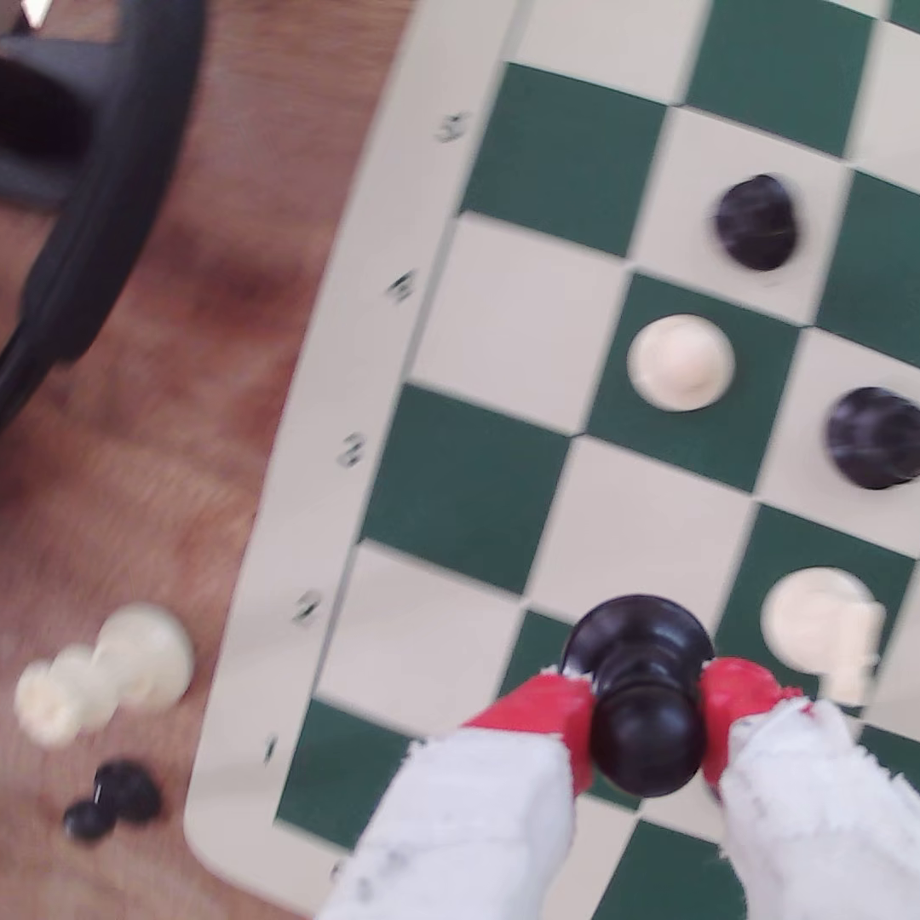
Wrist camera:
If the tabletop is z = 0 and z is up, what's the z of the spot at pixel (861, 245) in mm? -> Measured up from the tabletop, the spot at pixel (861, 245) is at 0 millimeters.
